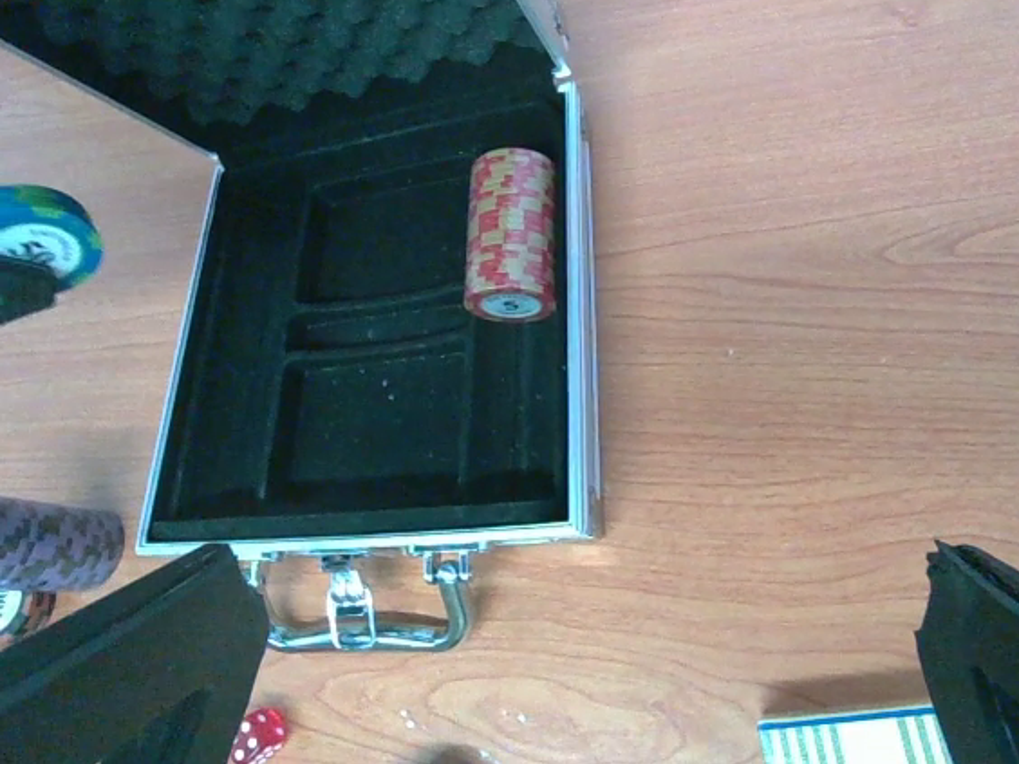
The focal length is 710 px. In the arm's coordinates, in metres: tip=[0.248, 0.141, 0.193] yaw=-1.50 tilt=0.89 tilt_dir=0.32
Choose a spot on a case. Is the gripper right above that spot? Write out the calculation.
Case: at (351, 419)
Spot straight below the gripper: (734, 616)
Gap right in the image ≈ -0.169 m
Gap up in the image ≈ 0.084 m
Image right, in the arm's axes = (cos(yaw), sin(yaw)) = (cos(-1.50), sin(-1.50)) = (0.071, -0.997)
Image up, in the arm's axes = (-sin(yaw), cos(yaw)) = (0.997, 0.071)
Move = gap right * image right + gap up * image up = -0.169 * (0.071, -0.997) + 0.084 * (0.997, 0.071) = (0.072, 0.174) m
New position = tip + move = (0.248, 0.141) + (0.072, 0.174) = (0.320, 0.315) m
Length of the move = sqrt(0.072^2 + 0.174^2) = 0.188 m
Lined up (within 0.02 m)? 0.188 >= 0.02, so no
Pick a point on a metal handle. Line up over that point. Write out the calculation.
Metal handle: at (355, 627)
Spot straight below the gripper: (734, 616)
Gap right in the image ≈ -0.150 m
Gap up in the image ≈ -0.005 m
Image right, in the arm's axes = (cos(yaw), sin(yaw)) = (cos(-1.50), sin(-1.50)) = (0.071, -0.997)
Image up, in the arm's axes = (-sin(yaw), cos(yaw)) = (0.997, 0.071)
Move = gap right * image right + gap up * image up = -0.150 * (0.071, -0.997) + (-0.005) * (0.997, 0.071) = (-0.016, 0.149) m
New position = tip + move = (0.248, 0.141) + (-0.016, 0.149) = (0.232, 0.290) m
Length of the move = sqrt((-0.016)^2 + 0.149^2) = 0.150 m
Lined up before the move (within 0.02 m)? 0.150 >= 0.02, so no
